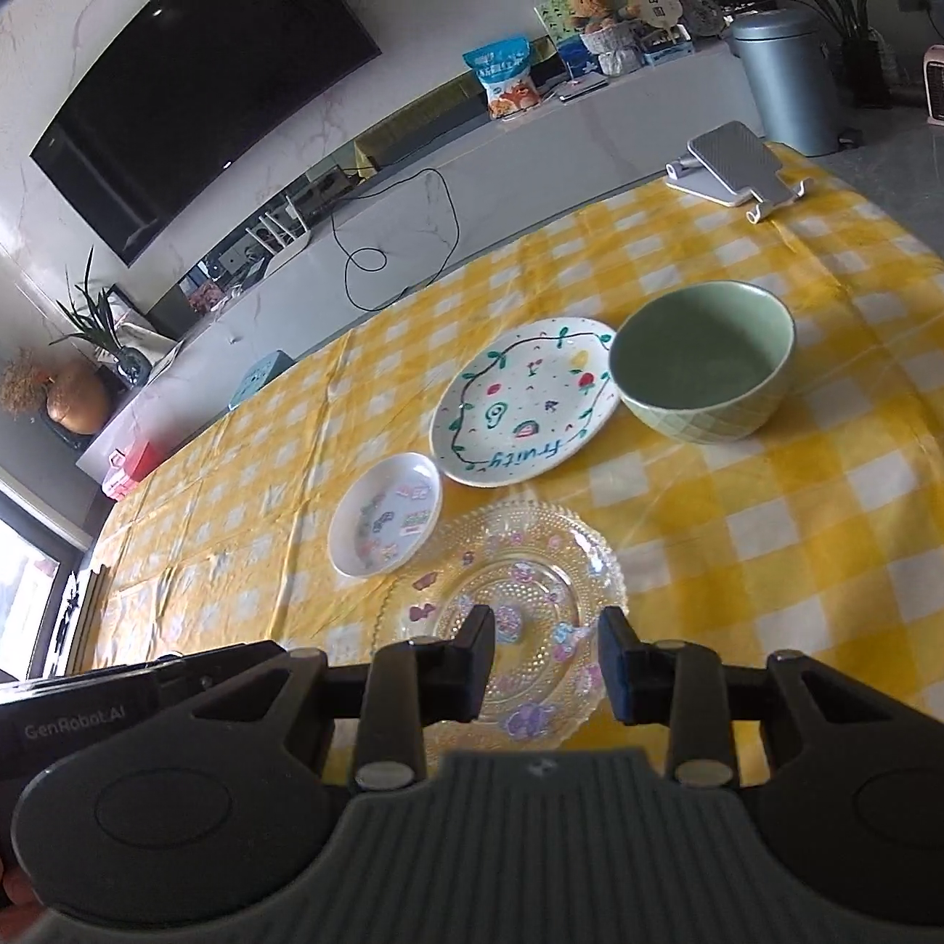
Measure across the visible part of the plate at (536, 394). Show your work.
Real span ~ 14.9 cm
Opposite edges: (445, 474), (612, 329)
Span in the image = sqrt((612 - 445)**2 + (474 - 329)**2) = 221 px
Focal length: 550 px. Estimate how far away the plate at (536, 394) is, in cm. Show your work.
Distance = focal length * real span / span in the image = 550 * 14.9 / 221 = 37.1 cm
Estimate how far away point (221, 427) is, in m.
0.651
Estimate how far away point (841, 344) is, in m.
0.280
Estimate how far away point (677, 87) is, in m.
1.181
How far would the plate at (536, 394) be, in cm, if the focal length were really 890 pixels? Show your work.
Distance = focal length * real span / span in the image = 890 * 14.9 / 221 = 60.0 cm
